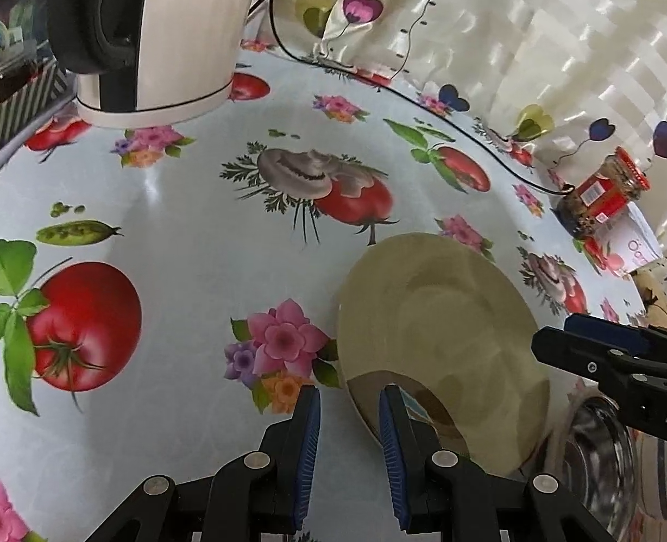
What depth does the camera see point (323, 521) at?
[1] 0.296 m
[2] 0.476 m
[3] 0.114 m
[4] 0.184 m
[3] 0.114 m
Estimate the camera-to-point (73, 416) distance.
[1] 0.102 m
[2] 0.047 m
[1] 0.102 m
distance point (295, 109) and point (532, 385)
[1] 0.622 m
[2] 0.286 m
[2] 0.286 m
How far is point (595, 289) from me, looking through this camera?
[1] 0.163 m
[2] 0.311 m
[2] 0.311 m
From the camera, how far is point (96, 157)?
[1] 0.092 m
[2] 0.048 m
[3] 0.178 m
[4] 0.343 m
[3] 0.178 m
